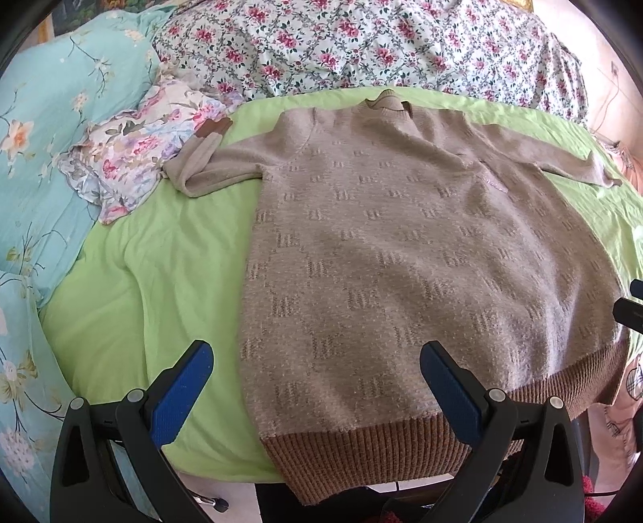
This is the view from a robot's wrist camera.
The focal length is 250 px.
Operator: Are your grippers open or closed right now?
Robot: Both are open.
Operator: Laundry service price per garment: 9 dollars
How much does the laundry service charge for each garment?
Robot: The laundry service charges 9 dollars per garment.
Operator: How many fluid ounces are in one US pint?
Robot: 16 fluid ounces.
Operator: I want to know how far the beige knit sweater at (x=402, y=249) is from point (x=416, y=77).
Robot: 57.9 cm.
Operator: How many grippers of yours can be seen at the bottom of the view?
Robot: Two of your grippers can be seen there.
Operator: What depth does the camera see the beige knit sweater at (x=402, y=249) at?
Robot: 20.8 cm.
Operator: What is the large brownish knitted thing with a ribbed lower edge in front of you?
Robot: It is a sweater laid out flat.
